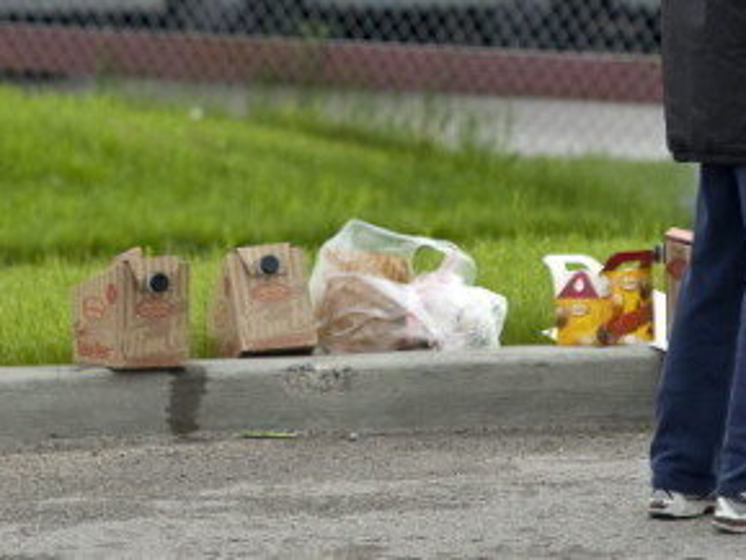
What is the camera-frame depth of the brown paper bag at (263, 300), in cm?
1810.9
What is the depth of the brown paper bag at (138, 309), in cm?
1751.6
